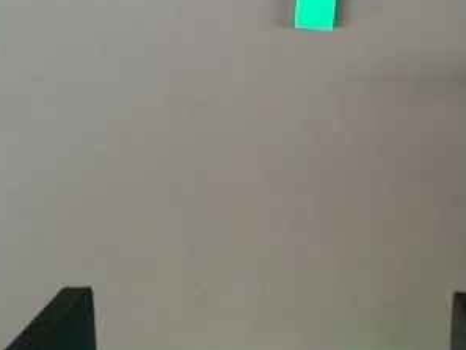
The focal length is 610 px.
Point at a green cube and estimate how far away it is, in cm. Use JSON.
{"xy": [316, 0], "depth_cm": 55.9}
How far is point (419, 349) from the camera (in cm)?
69.2
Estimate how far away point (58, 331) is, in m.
0.131
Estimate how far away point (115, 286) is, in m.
0.677
